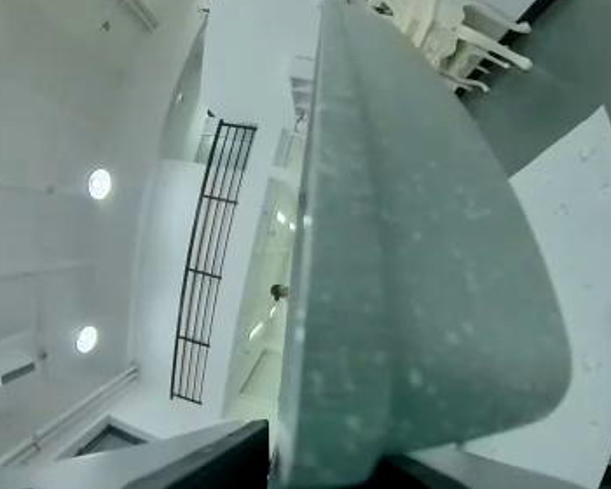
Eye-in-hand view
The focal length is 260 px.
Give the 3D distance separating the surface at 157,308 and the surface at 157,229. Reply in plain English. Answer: The straight-line distance between the surface at 157,308 and the surface at 157,229 is 5.6 feet.
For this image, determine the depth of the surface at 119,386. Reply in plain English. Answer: In this image, the depth of the surface at 119,386 is roughly 15.4 feet.
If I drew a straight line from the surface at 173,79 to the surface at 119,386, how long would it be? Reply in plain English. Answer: The segment joining the surface at 173,79 and the surface at 119,386 has a length of 22.2 feet.
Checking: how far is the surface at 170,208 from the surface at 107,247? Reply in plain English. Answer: From the surface at 170,208 to the surface at 107,247 it is 5.2 feet.
